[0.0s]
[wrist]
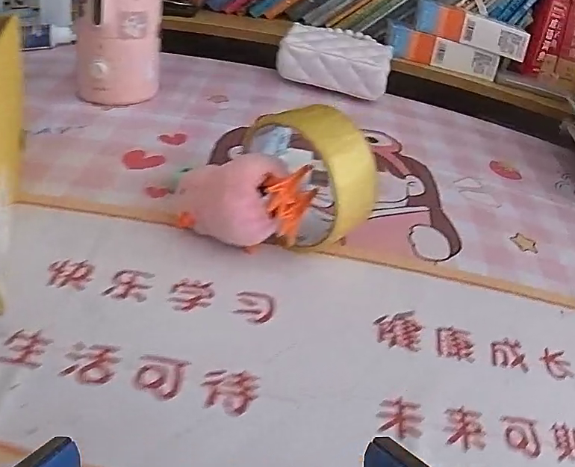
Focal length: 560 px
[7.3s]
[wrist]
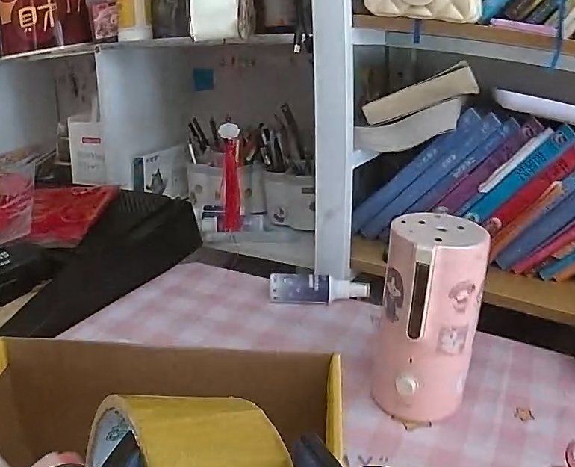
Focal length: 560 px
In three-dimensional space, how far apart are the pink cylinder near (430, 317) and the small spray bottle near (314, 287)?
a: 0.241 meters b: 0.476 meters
a

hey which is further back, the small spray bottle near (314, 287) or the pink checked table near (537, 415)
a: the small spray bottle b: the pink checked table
a

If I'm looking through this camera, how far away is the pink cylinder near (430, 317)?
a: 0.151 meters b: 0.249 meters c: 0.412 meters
c

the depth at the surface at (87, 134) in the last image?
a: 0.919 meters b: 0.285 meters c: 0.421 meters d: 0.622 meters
a

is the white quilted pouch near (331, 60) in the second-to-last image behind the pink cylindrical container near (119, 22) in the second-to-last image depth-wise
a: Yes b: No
a

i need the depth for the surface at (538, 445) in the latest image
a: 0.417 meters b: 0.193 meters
a

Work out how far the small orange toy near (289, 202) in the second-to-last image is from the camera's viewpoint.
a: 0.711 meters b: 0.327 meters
b

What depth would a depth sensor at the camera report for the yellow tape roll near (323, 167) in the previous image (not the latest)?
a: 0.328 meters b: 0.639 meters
a

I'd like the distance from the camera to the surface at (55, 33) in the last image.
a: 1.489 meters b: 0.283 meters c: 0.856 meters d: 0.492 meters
c

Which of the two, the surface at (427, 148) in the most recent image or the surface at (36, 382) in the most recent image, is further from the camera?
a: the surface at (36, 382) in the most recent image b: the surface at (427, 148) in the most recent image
b

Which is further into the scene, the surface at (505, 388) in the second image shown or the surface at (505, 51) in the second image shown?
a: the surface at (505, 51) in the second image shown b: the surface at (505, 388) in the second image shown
a

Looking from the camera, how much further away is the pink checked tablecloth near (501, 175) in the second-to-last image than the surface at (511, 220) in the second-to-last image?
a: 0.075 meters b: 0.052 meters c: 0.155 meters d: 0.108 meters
a

